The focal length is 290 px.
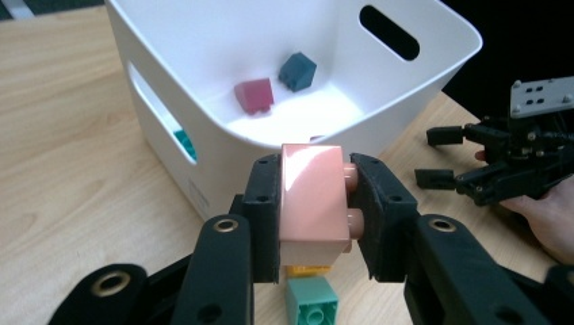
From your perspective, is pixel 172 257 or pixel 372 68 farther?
pixel 372 68

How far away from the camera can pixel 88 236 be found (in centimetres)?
22.2

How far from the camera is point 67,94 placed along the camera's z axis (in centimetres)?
28.7

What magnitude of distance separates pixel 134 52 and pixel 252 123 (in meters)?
0.166

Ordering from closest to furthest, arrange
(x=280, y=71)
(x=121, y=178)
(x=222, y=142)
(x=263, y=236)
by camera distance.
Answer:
(x=263, y=236) < (x=222, y=142) < (x=121, y=178) < (x=280, y=71)

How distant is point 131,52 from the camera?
0.163m

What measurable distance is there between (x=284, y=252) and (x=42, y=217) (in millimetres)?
227

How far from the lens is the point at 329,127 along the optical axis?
0.346m

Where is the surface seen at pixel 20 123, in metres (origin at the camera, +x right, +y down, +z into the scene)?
(-0.236, -0.035, 0.258)

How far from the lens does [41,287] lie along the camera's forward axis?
197 millimetres

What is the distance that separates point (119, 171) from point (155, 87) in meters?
0.129

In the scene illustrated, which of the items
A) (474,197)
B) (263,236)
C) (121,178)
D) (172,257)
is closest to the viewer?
(263,236)

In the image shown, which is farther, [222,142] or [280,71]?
[280,71]

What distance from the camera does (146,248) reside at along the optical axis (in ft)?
0.746

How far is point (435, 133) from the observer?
1.200ft

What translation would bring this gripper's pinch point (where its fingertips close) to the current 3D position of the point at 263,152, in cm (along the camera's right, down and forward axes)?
(-1.9, -1.2, 0.2)

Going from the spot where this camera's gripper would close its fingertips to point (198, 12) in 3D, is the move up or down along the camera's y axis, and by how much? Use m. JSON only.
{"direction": "up", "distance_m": 0.135}

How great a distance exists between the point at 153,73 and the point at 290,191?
0.106 metres

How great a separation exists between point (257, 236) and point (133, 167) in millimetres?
227

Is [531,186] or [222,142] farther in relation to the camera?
[531,186]

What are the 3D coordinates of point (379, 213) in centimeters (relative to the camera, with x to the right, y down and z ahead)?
(2.4, 1.3, 7.7)

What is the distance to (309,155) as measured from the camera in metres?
0.099

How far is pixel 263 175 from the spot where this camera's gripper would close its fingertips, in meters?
0.030

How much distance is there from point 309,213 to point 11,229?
24.3cm

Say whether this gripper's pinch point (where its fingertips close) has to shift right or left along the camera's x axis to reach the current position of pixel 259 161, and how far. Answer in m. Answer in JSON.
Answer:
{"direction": "left", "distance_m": 0.019}

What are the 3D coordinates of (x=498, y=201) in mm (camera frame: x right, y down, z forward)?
(204, 37, 281)

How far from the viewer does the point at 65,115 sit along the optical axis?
0.273 meters
